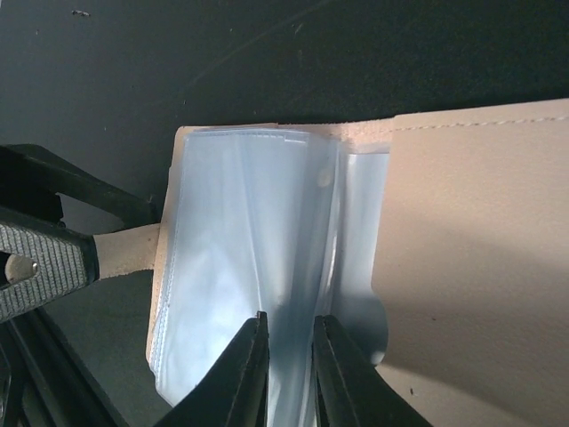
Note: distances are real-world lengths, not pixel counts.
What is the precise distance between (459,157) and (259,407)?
0.238 ft

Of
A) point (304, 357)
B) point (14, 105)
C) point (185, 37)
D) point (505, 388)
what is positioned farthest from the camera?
point (14, 105)

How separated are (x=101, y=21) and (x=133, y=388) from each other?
0.23 metres

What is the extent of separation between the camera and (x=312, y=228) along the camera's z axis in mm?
95

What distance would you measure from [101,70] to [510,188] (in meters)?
0.24

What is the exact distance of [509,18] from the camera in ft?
0.25

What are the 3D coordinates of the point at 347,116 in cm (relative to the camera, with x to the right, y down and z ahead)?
(1.9, -2.9, 10.2)

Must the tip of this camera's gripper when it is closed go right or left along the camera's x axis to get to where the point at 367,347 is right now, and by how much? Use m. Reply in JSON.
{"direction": "right", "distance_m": 0.020}

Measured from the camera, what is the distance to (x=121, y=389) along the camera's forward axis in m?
0.17

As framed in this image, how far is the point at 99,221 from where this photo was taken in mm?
206

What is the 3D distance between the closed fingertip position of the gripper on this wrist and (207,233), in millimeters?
45

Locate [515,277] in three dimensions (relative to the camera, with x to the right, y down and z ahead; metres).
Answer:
(0.048, 0.013, 0.070)

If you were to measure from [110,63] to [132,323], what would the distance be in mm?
157

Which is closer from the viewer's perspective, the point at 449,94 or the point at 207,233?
the point at 449,94

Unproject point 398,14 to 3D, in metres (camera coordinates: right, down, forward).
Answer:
(0.032, -0.054, 0.093)

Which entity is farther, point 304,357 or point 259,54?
point 259,54

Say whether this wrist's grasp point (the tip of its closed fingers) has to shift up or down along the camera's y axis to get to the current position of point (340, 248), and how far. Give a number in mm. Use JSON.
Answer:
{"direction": "up", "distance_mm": 24}

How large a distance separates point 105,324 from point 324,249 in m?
0.15

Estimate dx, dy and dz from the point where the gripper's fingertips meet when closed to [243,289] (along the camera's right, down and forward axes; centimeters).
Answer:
(-1.4, -1.1, 0.9)

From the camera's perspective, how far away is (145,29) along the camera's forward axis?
0.614 feet

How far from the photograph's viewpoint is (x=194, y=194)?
0.13m

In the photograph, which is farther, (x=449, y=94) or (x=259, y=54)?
(x=259, y=54)

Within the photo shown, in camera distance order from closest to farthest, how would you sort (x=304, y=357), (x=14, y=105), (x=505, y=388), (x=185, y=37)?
(x=505, y=388) < (x=304, y=357) < (x=185, y=37) < (x=14, y=105)

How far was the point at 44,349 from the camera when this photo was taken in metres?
0.25

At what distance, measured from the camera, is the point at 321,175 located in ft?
0.32

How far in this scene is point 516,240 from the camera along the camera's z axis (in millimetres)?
70

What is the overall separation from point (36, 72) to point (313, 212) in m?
0.36
